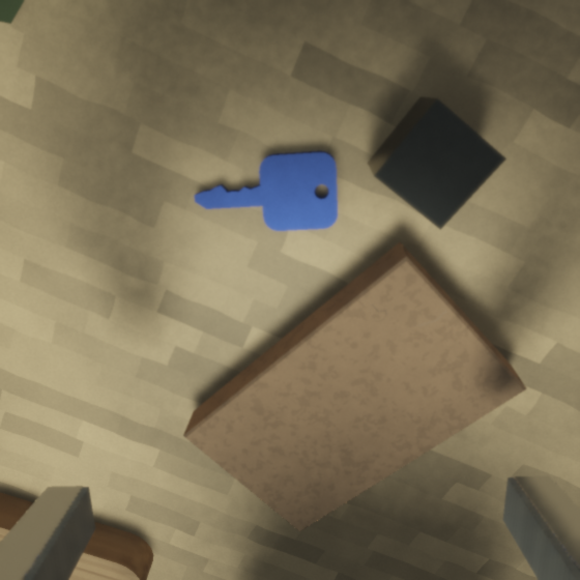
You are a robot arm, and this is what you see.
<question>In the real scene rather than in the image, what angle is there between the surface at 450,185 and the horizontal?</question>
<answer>0°.</answer>
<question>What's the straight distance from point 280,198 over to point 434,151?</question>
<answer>0.043m.</answer>
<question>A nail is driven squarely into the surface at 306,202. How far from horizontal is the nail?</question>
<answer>90°.</answer>
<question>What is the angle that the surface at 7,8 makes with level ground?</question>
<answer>90°.</answer>
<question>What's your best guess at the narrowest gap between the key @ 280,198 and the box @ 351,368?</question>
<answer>0.017m.</answer>
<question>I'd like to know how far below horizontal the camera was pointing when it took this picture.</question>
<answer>67°.</answer>
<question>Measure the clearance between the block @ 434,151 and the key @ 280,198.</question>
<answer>0.008m.</answer>
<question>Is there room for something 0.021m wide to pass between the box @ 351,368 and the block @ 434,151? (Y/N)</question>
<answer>N.</answer>
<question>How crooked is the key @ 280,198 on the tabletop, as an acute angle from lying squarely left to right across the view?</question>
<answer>4°.</answer>
